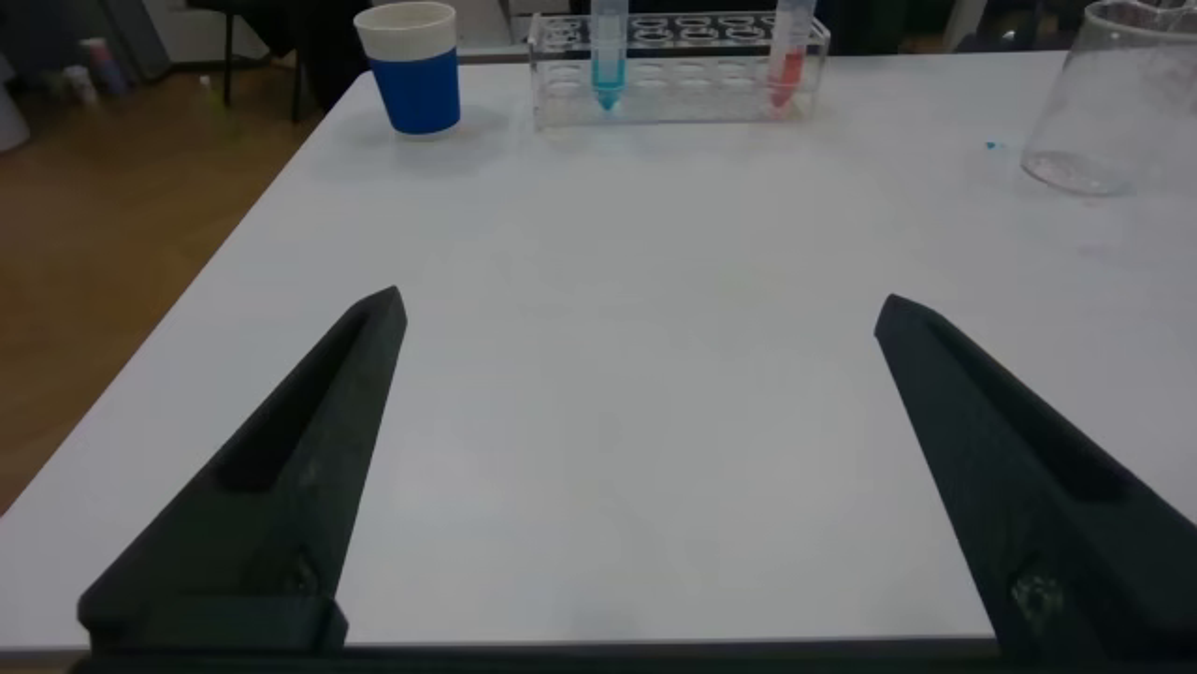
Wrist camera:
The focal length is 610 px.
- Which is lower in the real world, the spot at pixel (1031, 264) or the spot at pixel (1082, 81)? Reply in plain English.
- The one that's lower is the spot at pixel (1031, 264).
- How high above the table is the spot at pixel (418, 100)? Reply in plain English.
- Measured up from the table, the spot at pixel (418, 100) is at 0.035m.
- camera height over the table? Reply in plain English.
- The lens's height over the table is 0.224m.
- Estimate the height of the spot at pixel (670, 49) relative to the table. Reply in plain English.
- The spot at pixel (670, 49) is 0.052m above the table.
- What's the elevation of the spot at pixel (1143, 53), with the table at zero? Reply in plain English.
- Relative to the table, the height of the spot at pixel (1143, 53) is 0.093m.
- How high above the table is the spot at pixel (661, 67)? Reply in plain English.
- Relative to the table, the height of the spot at pixel (661, 67) is 0.042m.
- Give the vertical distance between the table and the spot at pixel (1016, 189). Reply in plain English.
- Relative to the table, the height of the spot at pixel (1016, 189) is 0.000m.
